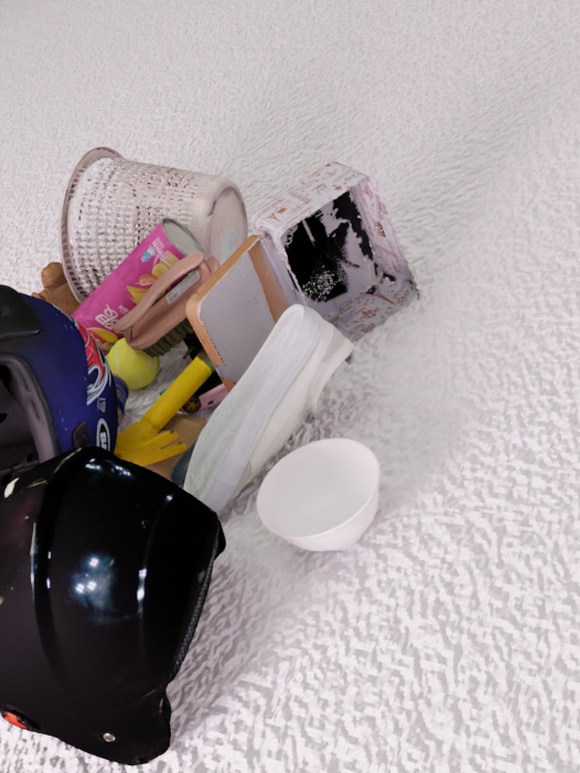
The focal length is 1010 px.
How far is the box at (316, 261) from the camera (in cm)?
110.8
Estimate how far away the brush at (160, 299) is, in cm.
119.3
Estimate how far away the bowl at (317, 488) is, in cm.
92.6
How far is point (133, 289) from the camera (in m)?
1.22
